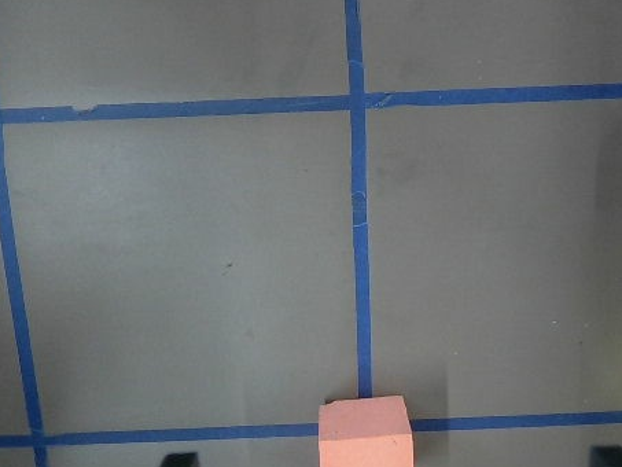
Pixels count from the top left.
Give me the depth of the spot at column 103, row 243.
45.6 centimetres.
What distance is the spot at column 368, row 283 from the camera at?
45.3 centimetres.
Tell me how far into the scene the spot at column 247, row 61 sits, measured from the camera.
42.4 centimetres.
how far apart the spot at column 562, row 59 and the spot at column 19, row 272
40.3 centimetres.
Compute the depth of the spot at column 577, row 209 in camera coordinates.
43.5 centimetres.
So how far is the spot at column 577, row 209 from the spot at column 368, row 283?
15.6 centimetres.
